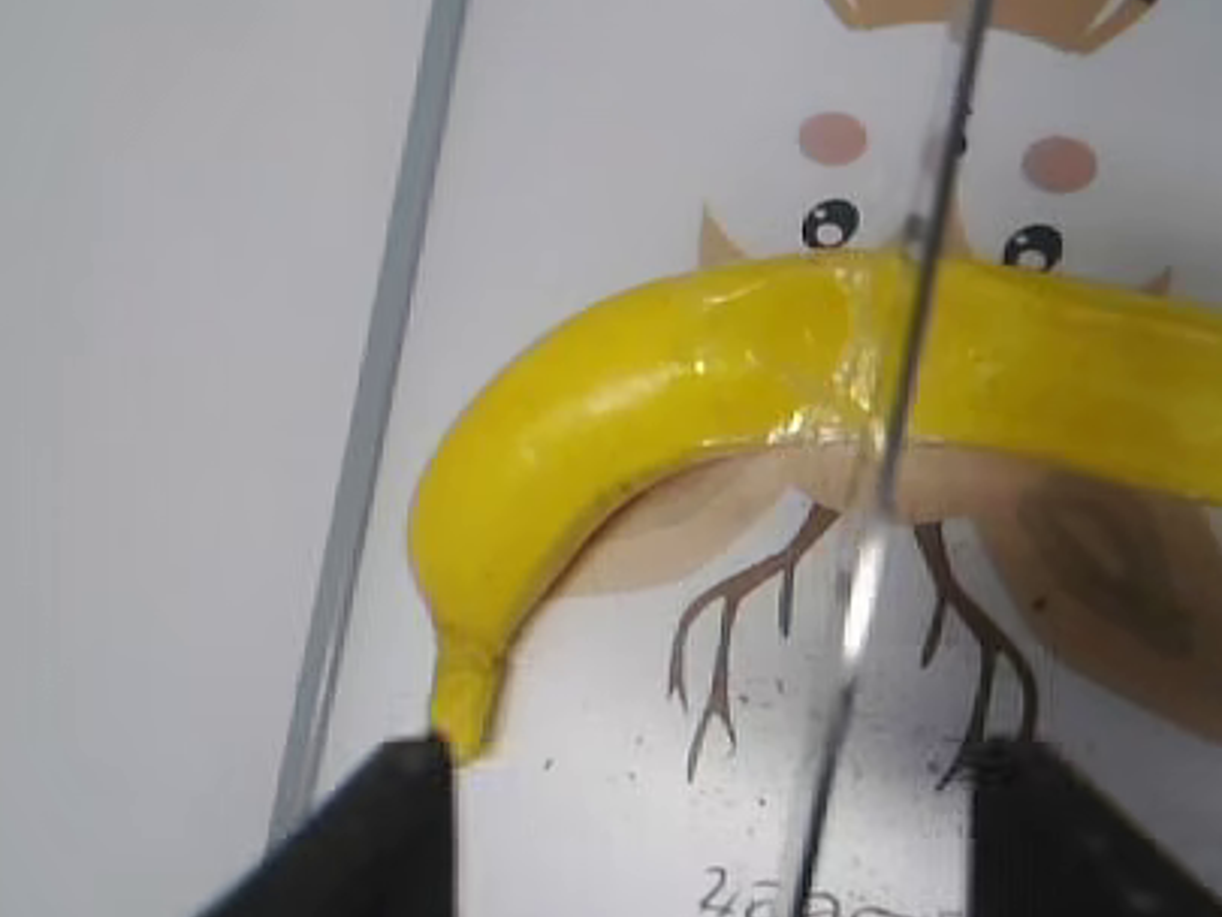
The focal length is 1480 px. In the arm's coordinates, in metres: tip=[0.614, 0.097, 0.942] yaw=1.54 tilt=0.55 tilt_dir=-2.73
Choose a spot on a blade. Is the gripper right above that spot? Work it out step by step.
Blade: pixel (885, 438)
Going straight down, the gripper lands at: (915, 749)
Offset right in the image ≈ -0.002 m
Offset up in the image ≈ 0.054 m
Image right, in the arm's axes = (cos(yaw), sin(yaw)) = (cos(1.54), sin(1.54)) = (0.031, 1.000)
Image up, in the arm's axes = (-sin(yaw), cos(yaw)) = (-1.000, 0.031)
Move = offset right * image right + offset up * image up = -0.002 * (0.031, 1.000) + 0.054 * (-1.000, 0.031) = (-0.054, 0.000) m
New position = tip + move = (0.614, 0.097) + (-0.054, 0.000) = (0.560, 0.097) m
Length of the move = sqrt((-0.054)^2 + 0.000^2) = 0.054 m
Lined up (within 0.02 m)? 0.054 >= 0.02, so no
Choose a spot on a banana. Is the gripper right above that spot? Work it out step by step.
Banana: pixel (1178, 396)
Going straight down, the gripper lands at: (915, 749)
Offset right in the image ≈ 0.045 m
Offset up in the image ≈ 0.059 m
Image right, in the arm's axes = (cos(yaw), sin(yaw)) = (cos(1.54), sin(1.54)) = (0.031, 1.000)
Image up, in the arm's axes = (-sin(yaw), cos(yaw)) = (-1.000, 0.031)
Move = offset right * image right + offset up * image up = 0.045 * (0.031, 1.000) + 0.059 * (-1.000, 0.031) = (-0.058, 0.047) m
New position = tip + move = (0.614, 0.097) + (-0.058, 0.047) = (0.556, 0.144) m
Length of the move = sqrt((-0.058)^2 + 0.047^2) = 0.075 m
Lined up (within 0.02 m)? 0.075 >= 0.02, so no
